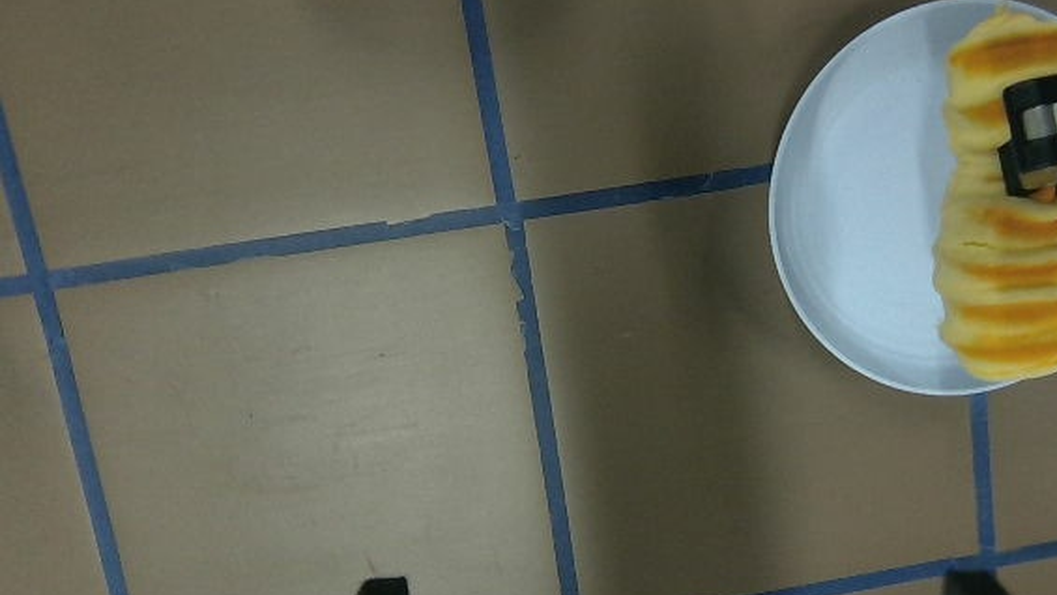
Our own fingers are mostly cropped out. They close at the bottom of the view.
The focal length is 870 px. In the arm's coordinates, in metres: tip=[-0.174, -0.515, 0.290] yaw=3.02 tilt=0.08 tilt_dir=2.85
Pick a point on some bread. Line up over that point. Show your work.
Bread: at (1009, 268)
Spot straight below the gripper: (588, 317)
Error right in the picture ≈ 0.168 m
Error up in the picture ≈ 0.033 m
Picture right, in the arm's axes = (cos(yaw), sin(yaw)) = (cos(3.02), sin(3.02)) = (-0.993, 0.121)
Picture up, in the arm's axes = (-sin(yaw), cos(yaw)) = (-0.121, -0.993)
Move = error right × picture right + error up × picture up = 0.168 × (-0.993, 0.121) + 0.033 × (-0.121, -0.993) = (-0.171, -0.012) m
Goal = tip + move = (-0.174, -0.515) + (-0.171, -0.012) = (-0.345, -0.527) m
Distance to move = √((-0.171)² + (-0.012)²) = 0.171 m
Lined up to begin with (within 0.02 m)? 0.171 ≥ 0.02, so no
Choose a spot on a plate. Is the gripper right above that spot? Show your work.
Plate: at (861, 221)
Spot straight below the gripper: (588, 317)
Error right in the picture ≈ 0.145 m
Error up in the picture ≈ 0.047 m
Picture right, in the arm's axes = (cos(yaw), sin(yaw)) = (cos(3.02), sin(3.02)) = (-0.993, 0.121)
Picture up, in the arm's axes = (-sin(yaw), cos(yaw)) = (-0.121, -0.993)
Move = error right × picture right + error up × picture up = 0.145 × (-0.993, 0.121) + 0.047 × (-0.121, -0.993) = (-0.150, -0.029) m
Goal = tip + move = (-0.174, -0.515) + (-0.150, -0.029) = (-0.324, -0.544) m
Distance to move = √((-0.150)² + (-0.029)²) = 0.153 m
Lined up (within 0.02 m)? 0.153 ≥ 0.02, so no
